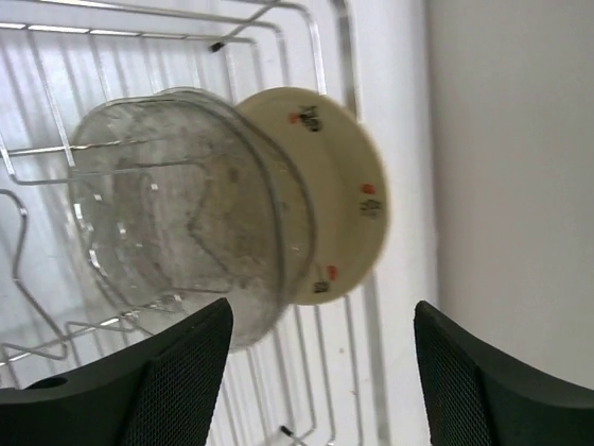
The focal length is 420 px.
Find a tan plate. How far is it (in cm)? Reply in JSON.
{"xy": [335, 156], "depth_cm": 27.9}
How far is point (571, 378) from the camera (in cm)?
55.3
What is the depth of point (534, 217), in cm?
51.7
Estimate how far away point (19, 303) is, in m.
0.252
